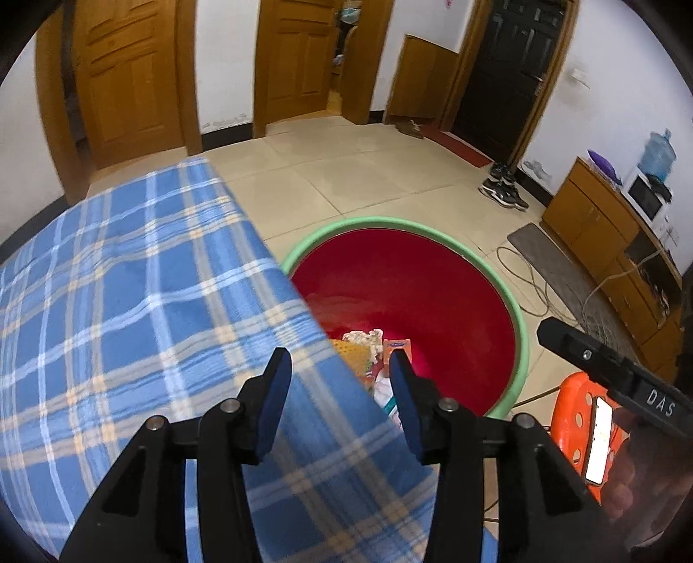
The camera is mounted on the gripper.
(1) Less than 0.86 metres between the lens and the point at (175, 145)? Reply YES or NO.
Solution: NO
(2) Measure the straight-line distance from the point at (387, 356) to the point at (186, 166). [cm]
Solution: ~42.1 centimetres
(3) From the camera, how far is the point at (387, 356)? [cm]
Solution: ~43.1 centimetres
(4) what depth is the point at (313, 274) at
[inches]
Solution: ~11.1 inches
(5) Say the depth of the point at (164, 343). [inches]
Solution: ~6.0 inches
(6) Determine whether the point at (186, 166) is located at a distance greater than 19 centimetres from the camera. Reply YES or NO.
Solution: YES
